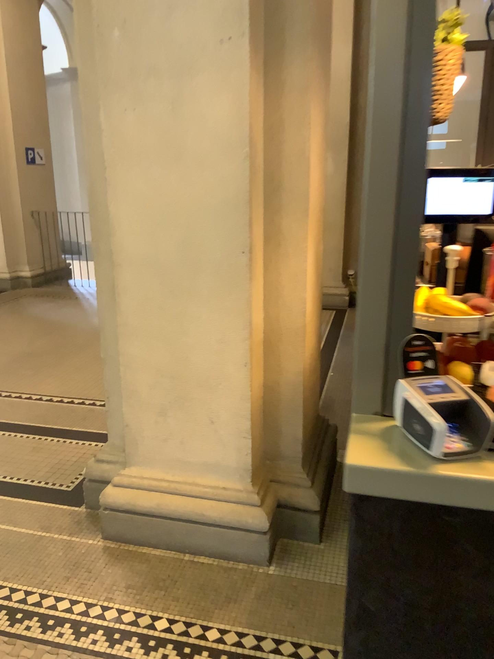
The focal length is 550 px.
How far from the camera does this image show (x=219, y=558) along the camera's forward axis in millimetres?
2180

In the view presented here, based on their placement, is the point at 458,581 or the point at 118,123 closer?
the point at 458,581

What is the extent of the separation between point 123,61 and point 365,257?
1.29 m

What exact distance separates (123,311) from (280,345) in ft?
2.04

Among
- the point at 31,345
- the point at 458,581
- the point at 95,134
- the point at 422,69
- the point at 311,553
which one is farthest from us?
the point at 31,345

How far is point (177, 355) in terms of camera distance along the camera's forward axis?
2.10 metres

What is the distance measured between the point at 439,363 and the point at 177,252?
1101mm

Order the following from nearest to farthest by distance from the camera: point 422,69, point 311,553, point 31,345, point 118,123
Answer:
1. point 422,69
2. point 118,123
3. point 311,553
4. point 31,345

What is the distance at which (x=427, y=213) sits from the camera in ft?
4.46

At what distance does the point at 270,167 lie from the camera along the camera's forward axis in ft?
6.54

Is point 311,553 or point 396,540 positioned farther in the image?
point 311,553

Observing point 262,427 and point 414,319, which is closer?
point 414,319

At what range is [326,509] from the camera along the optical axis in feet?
7.85

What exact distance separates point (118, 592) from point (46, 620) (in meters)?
0.25

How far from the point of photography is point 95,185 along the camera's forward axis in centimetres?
220

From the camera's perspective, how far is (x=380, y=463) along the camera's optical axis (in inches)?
36.9

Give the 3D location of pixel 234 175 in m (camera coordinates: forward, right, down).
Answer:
(1.86, -0.05, -0.52)

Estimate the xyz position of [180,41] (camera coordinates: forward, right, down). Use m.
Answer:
(1.78, -0.22, -0.93)

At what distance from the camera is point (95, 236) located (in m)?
2.24

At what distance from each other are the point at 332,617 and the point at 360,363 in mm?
1183

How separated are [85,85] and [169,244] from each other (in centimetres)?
73

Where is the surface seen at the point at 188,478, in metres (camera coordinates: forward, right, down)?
(2.22, -0.24, 0.61)

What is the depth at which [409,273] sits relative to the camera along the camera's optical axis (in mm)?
1036
